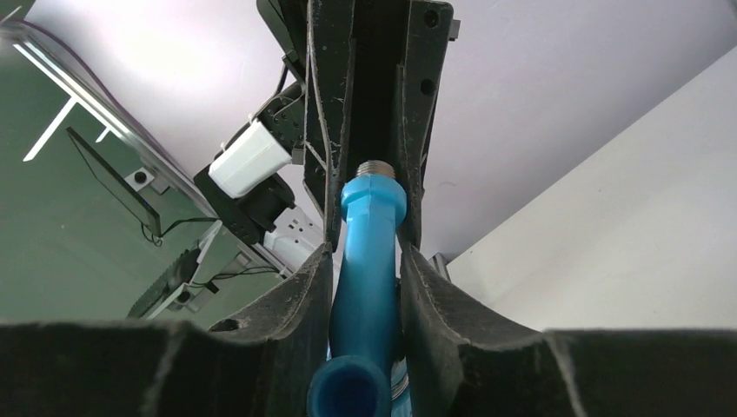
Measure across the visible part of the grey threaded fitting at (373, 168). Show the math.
Real span ≈ 1.5 cm
Edge pixels: (358, 167), (394, 170)
Span in pixels = √((394 − 358)² + (170 − 167)²) = 36 px
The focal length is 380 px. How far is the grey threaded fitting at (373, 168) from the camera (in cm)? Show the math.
Distance from the camera = focal length × real span ÷ span in pixels = 380 × 1.5 ÷ 36 = 15.8 cm
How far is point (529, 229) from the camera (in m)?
0.683
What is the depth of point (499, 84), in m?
0.734
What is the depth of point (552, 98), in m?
0.739
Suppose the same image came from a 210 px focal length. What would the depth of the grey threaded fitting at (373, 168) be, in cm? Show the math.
Distance from the camera = focal length × real span ÷ span in pixels = 210 × 1.5 ÷ 36 = 8.8 cm
